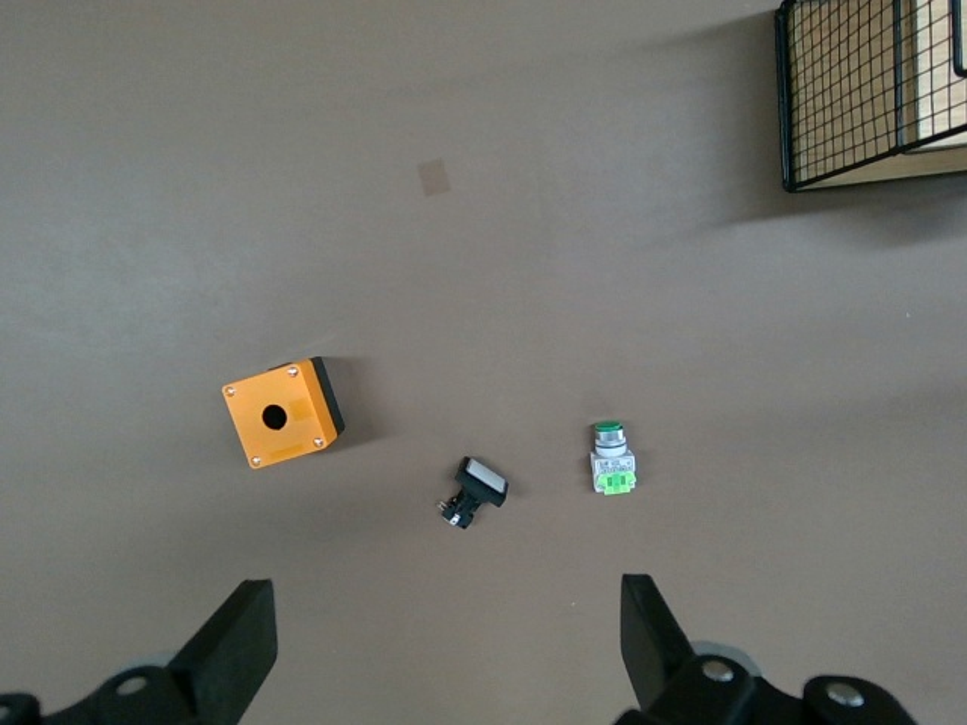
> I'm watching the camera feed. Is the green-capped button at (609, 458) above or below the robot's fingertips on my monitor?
above
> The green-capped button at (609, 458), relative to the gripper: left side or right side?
right
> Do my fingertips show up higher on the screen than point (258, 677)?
yes
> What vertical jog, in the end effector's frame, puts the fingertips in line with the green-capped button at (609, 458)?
5.2 cm down
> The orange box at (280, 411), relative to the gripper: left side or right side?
left
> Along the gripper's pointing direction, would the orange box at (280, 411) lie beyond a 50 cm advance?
no
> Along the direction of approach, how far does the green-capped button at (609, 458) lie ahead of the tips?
approximately 36.8 cm
